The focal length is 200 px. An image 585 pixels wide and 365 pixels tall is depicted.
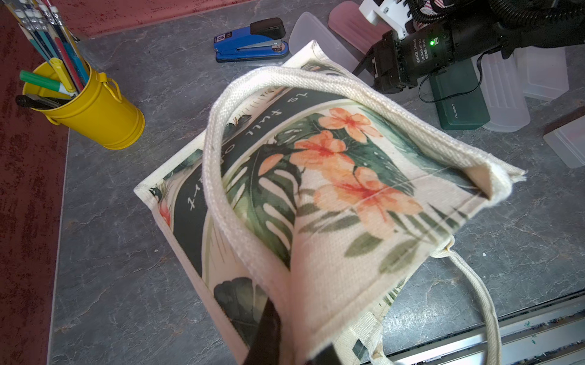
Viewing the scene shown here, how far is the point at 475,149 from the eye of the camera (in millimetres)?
105

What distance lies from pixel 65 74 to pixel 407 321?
0.578 meters

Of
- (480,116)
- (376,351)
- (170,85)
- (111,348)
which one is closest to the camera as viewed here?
(376,351)

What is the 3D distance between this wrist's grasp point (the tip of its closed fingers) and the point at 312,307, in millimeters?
30

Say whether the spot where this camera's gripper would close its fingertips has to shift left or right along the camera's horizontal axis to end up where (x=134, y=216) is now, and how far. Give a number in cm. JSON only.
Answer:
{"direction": "left", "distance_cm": 26.6}

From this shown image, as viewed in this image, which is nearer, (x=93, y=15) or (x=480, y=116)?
(x=480, y=116)

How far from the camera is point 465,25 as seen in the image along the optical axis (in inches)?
9.36

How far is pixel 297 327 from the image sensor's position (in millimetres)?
66

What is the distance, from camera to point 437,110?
39.3cm

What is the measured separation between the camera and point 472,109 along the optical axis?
365mm

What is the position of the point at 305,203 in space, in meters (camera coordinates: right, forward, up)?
(0.007, 0.095, -0.009)

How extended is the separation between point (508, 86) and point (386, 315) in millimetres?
448

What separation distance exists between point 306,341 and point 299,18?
57.1 centimetres

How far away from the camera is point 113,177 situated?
14.71 inches

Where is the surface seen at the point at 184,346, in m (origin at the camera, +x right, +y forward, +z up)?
(-0.152, 0.293, -0.222)

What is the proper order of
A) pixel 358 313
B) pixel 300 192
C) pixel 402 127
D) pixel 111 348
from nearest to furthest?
1. pixel 358 313
2. pixel 300 192
3. pixel 402 127
4. pixel 111 348

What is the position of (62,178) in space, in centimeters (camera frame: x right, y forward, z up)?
(-42.3, 37.9, 0.4)

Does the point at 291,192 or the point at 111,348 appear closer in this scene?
the point at 291,192

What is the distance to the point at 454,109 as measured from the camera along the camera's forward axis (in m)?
0.366

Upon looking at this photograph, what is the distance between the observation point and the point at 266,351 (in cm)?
6.1

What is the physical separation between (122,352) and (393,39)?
1.834 ft

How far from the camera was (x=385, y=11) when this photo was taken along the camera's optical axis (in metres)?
0.298

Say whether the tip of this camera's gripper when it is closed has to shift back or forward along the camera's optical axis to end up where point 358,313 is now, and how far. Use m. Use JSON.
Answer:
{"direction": "back", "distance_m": 0.032}

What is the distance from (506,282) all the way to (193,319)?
46.9 centimetres

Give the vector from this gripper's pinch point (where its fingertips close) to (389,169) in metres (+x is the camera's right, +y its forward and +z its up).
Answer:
(0.052, 0.013, 0.056)

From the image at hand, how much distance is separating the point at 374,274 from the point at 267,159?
0.080 meters

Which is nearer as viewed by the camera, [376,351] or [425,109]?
[376,351]
